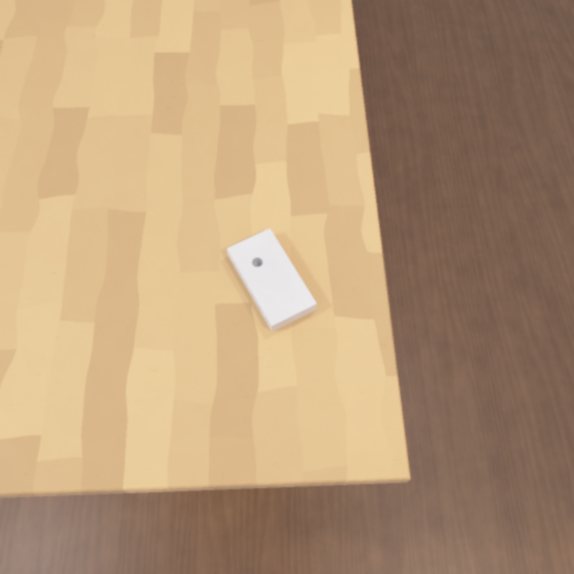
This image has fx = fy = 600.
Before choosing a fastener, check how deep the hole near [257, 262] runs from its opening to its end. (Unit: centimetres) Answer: About 1.5 cm.
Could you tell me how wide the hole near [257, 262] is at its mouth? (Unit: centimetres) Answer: About 1.6 cm.
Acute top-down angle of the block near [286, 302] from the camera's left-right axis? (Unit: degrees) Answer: About 61 deg.
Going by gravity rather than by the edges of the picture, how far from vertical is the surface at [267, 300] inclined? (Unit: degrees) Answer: About 90 deg.
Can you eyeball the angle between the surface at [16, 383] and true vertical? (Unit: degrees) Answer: About 90 deg.
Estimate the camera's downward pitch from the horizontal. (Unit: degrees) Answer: About 64 deg.
